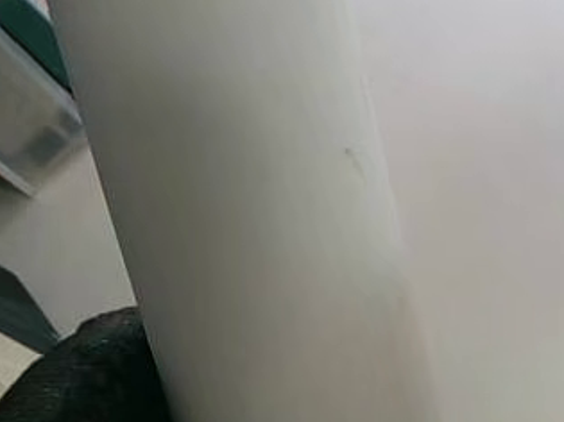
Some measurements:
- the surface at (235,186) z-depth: 3.1 inches
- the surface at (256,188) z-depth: 3.1 inches
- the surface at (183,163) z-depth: 3.1 inches
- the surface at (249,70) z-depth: 3.1 inches
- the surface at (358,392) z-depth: 3.2 inches
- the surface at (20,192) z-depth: 45.1 inches
